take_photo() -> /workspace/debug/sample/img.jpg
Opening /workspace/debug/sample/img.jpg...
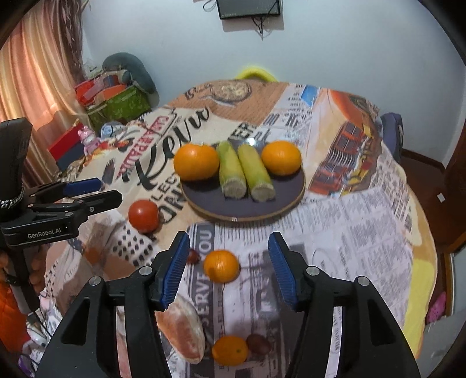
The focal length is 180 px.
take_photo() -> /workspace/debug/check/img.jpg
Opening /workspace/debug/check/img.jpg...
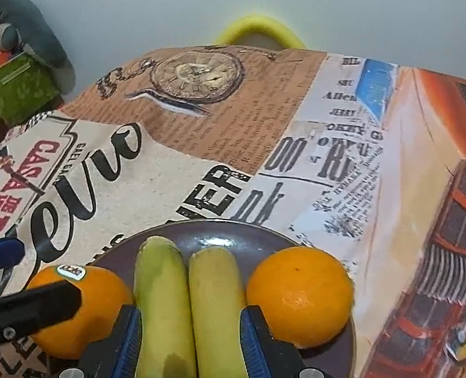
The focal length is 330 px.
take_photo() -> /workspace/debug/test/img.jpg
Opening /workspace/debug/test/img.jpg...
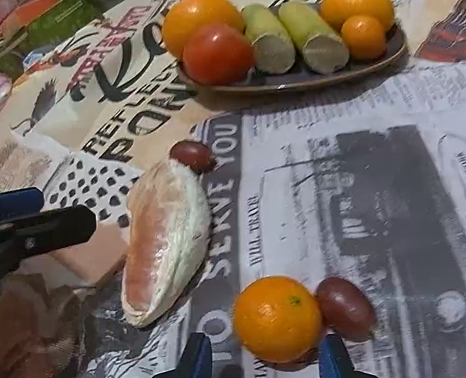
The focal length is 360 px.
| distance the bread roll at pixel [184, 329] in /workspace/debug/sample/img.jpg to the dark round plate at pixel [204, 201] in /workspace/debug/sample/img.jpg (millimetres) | 169 |
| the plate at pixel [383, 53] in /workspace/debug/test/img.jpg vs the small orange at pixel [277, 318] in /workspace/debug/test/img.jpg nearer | small orange |
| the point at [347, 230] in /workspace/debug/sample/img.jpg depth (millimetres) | 199 |
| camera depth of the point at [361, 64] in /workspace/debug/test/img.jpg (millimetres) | 249 |
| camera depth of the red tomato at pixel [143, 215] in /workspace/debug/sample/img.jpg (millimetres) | 222 |
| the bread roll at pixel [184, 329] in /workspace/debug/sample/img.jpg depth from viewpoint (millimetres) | 133 |
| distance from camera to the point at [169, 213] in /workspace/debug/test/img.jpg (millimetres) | 172 |
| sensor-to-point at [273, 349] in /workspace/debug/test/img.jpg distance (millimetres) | 119 |
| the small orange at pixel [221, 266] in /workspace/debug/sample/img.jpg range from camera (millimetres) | 174 |
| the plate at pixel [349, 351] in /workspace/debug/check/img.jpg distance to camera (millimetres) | 169 |
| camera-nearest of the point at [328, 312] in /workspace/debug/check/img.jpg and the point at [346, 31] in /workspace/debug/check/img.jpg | point at [328, 312] in /workspace/debug/check/img.jpg |
